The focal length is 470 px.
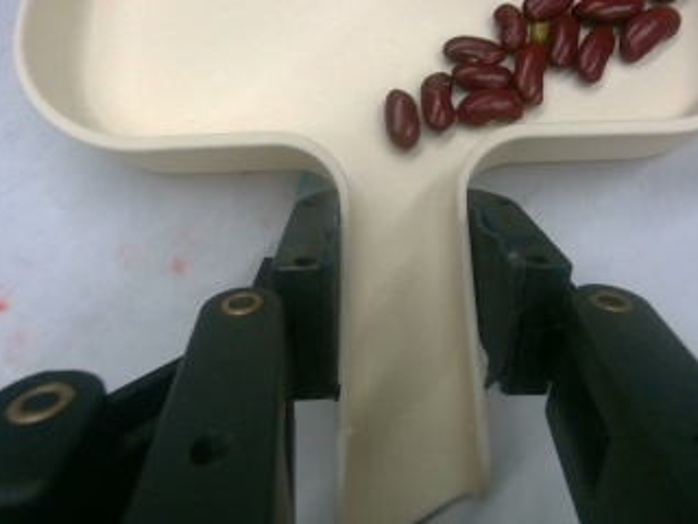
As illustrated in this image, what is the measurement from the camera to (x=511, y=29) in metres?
0.104

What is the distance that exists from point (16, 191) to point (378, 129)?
96mm

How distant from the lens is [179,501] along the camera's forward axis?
1.40 inches

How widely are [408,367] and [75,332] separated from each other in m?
0.080

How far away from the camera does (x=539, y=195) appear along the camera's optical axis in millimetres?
107

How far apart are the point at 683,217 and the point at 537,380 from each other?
68 mm

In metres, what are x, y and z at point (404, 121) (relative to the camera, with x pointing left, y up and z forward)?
(-0.012, 0.030, 0.099)

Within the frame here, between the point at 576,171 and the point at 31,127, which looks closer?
the point at 576,171

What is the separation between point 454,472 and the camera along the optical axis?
90mm

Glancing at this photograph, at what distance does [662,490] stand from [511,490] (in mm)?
61

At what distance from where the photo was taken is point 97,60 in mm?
114

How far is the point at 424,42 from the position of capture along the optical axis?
11.0cm

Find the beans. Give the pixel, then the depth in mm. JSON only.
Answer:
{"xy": [526, 55], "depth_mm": 100}

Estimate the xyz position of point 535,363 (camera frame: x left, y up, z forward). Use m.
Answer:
(-0.027, -0.015, 0.066)

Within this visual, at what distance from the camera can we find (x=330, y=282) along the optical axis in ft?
0.213

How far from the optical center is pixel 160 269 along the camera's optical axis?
116 mm

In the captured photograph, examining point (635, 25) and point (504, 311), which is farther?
point (635, 25)
